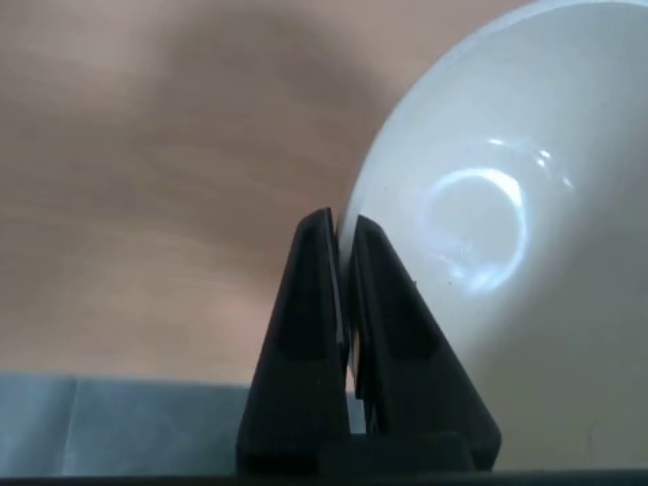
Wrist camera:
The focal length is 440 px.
1. which one closer to camera, the spot at (245, 45) or the spot at (18, 100)?
spot at (18, 100)
2. The spot at (245, 45) and the spot at (93, 334): distance? Measure in cm. Number only.
16.8
3. Using depth, how far is the spot at (258, 220) from the spot at (18, 100)? Measure in cm. Number only.
12.8
4. Compute the depth of the spot at (147, 159) in camera coordinates. Measure in cm. Number only.
21.7
5. Say the depth of the spot at (258, 220). Measure in cm. Number only.
22.8
6. Check: the spot at (18, 328) nearer than 9 cm to camera?
no
